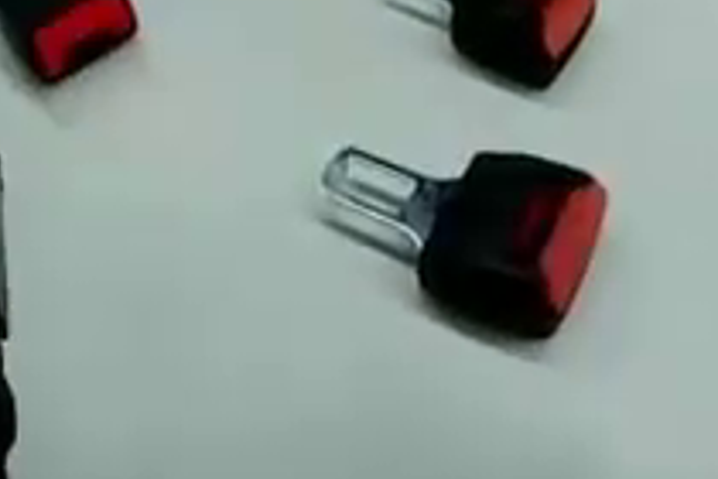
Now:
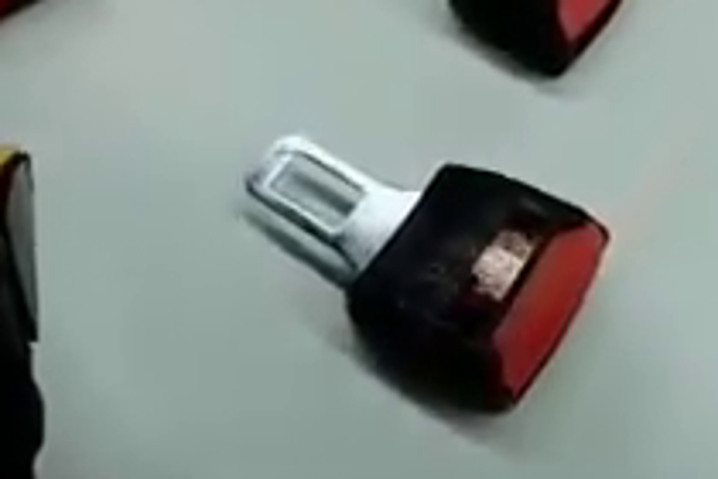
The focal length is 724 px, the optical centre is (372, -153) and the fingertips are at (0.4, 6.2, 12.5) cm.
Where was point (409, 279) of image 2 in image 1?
[463, 242]
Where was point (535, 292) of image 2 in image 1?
[562, 233]
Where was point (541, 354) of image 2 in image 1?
[574, 280]
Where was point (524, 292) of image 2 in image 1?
[555, 233]
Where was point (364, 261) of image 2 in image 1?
[423, 236]
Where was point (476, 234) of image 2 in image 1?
[512, 196]
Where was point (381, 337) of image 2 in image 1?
[444, 296]
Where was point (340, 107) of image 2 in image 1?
[376, 125]
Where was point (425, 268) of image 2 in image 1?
[475, 232]
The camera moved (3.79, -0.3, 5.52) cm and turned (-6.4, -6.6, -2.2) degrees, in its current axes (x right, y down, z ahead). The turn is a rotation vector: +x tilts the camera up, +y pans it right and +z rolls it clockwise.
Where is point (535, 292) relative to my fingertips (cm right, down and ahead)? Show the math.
Match in image 1: (562, 233)
Lens distortion: large, but it has little effect on this depth
With the camera's turn undone = (562, 233) rotated by (6.4, 6.6, 2.2) degrees = (628, 154)
Shift in y = 154 - 292 = -138 px
Pixels from centre = 154 - (-153) = 307 px
Depth = (focal length * move down - pixels from centre * move ahead) / shift = (724 * (-0.3) - 307 * 5.52) / (-138) = (-217.2 - 1694.64) / (-138) = -1911.84 / (-138) = 13.9 cm
Right of the camera: about 3.7 cm
Down from the camera: about 10.1 cm
From the fingertips = (right, down, depth) - fingertips = (3.7, 10.1, 13.9) - (0.4, 6.2, 12.5) = (3.3, 3.9, 1.4) cm
Would closing now pinch that exact spot? no
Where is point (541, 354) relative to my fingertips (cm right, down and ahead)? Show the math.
Match in image 1: (574, 280)
Lens distortion: too large to triangulate
Depth by eye: about 13.1 cm
Right of the camera: about 3.8 cm
Down from the camera: about 11.5 cm
From the fingertips = (right, down, depth) - fingertips = (3.8, 11.5, 13.1) - (0.4, 6.2, 12.5) = (3.4, 5.3, 0.6) cm
Would closing now pinch that exact spot? no
